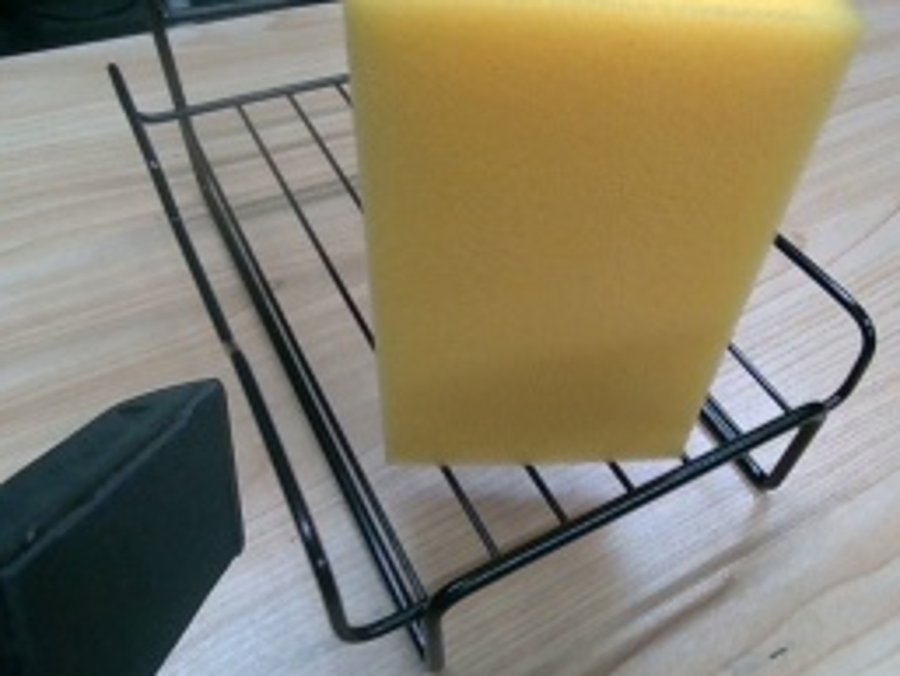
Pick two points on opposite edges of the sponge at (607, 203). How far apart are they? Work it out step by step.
True span ≈ 6.6 cm
Edges: (365, 203), (786, 203)
Span in pixels = 786 - 365 = 421 px
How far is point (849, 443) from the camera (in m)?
0.23
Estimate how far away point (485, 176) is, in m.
0.11
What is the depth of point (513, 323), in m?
0.14
